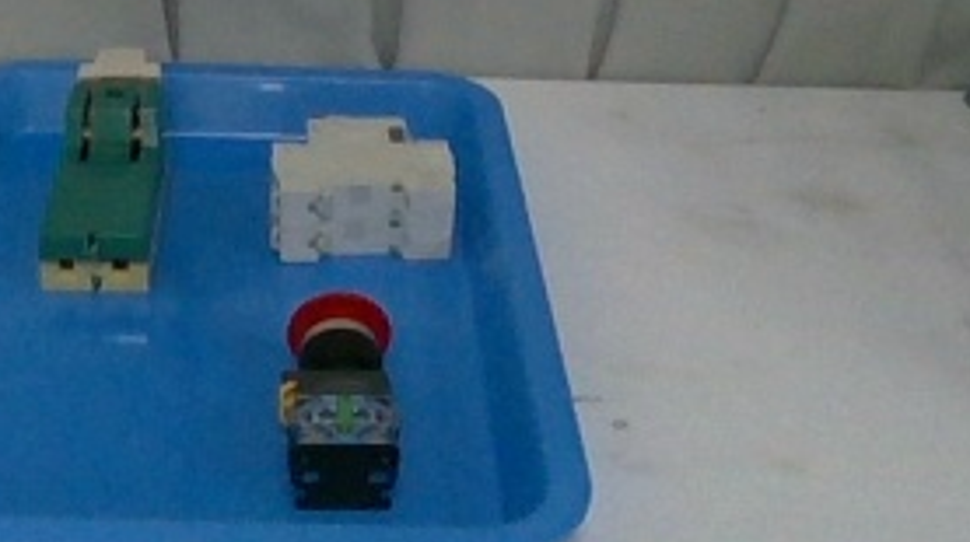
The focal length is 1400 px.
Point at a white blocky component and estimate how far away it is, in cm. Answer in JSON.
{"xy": [362, 187], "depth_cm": 56.6}
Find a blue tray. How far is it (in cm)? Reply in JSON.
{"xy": [26, 417], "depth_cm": 49.5}
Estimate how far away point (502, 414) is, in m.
0.491
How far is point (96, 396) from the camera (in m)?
0.505
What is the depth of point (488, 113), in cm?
63.7
